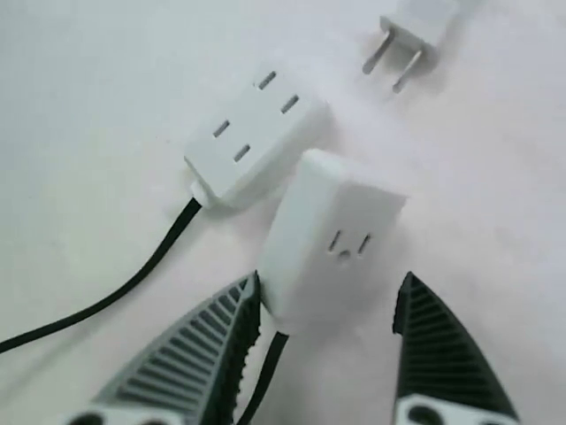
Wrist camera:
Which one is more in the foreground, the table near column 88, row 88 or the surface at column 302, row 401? surface at column 302, row 401
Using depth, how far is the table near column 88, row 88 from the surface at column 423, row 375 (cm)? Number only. 16.9
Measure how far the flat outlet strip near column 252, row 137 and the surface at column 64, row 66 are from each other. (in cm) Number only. 10.6
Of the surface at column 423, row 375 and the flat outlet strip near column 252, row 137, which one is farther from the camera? flat outlet strip near column 252, row 137
